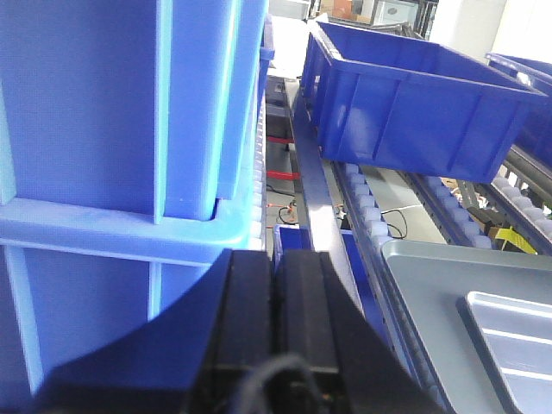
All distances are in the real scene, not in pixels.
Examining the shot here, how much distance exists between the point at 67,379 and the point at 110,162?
139 millimetres

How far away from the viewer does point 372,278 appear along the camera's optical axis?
0.500 metres

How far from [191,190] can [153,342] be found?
125 mm

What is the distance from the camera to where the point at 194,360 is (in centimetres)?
6.9

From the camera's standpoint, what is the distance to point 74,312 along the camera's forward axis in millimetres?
224

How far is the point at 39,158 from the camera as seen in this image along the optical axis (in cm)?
18.9

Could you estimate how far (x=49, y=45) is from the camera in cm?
17.1

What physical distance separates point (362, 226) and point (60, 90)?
0.503 m

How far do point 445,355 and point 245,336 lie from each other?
351 millimetres

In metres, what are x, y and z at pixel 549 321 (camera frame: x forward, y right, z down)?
(0.434, 0.288, 0.136)

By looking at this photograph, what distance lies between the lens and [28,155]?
188 mm

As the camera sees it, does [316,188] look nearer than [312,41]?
Yes

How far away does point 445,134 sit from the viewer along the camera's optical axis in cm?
66.9

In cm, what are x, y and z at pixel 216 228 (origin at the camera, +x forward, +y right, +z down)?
(20.1, -2.4, 1.9)

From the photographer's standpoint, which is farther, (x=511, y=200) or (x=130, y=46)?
(x=511, y=200)

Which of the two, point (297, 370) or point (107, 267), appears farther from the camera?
point (107, 267)

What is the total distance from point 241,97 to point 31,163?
9.8 cm

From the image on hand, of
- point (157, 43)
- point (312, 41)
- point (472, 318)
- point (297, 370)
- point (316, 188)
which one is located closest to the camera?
point (297, 370)

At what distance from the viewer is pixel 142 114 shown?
0.587 feet

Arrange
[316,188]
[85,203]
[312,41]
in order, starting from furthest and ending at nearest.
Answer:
[312,41], [316,188], [85,203]

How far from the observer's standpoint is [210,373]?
0.072 m

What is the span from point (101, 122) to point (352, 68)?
19.87 inches

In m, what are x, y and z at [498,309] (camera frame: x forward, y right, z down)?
(0.441, 0.238, 0.125)
